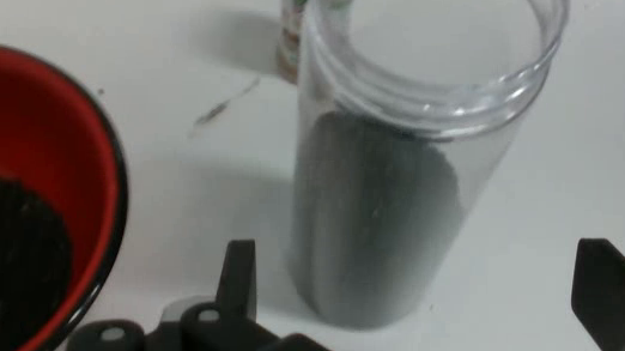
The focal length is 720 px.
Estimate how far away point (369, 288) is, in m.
0.264
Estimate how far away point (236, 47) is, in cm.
38.0
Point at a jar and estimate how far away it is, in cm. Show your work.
Pixel: (436, 14)
Edge pixels: (299, 91), (515, 132)
Apparent span = √((515 − 299)² + (132 − 91)²) = 220 px
Real span ≈ 5.7 cm
Depth = focal length × real span ÷ apparent span = 720 × 5.7 ÷ 220 = 18.7 cm
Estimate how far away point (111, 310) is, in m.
0.312
